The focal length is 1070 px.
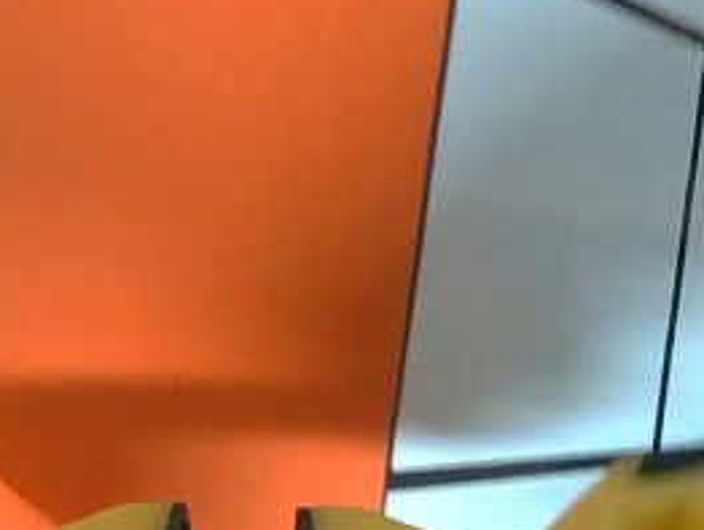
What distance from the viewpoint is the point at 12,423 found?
13.7 cm

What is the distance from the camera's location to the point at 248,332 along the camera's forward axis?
16.5 centimetres

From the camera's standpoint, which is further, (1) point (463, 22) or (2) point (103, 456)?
(1) point (463, 22)

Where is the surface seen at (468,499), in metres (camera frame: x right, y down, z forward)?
(0.022, 0.045, 0.214)

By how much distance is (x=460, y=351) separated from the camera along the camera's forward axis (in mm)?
206

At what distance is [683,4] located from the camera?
253 millimetres

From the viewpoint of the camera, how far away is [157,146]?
5.81 inches

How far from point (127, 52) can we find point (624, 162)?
13.5 cm

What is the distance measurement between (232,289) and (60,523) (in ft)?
0.137

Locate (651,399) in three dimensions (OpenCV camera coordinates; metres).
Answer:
(0.070, 0.031, 0.264)

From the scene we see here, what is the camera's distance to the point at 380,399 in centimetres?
19.0

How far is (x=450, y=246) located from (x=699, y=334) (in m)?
0.106

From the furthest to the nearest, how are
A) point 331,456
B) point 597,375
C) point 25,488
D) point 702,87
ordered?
1. point 702,87
2. point 597,375
3. point 331,456
4. point 25,488

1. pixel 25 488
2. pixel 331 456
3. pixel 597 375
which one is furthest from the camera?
pixel 597 375

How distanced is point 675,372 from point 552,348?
0.056 m

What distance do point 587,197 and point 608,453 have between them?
6.0cm

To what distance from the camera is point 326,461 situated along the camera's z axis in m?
0.182

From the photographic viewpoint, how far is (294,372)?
6.83 inches

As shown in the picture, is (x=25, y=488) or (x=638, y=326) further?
(x=638, y=326)

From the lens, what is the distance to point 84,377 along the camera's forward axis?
14.4 centimetres

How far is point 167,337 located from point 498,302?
81 mm

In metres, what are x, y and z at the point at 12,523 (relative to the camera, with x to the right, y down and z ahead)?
(-0.045, 0.034, 0.139)

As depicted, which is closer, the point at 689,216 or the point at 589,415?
the point at 589,415
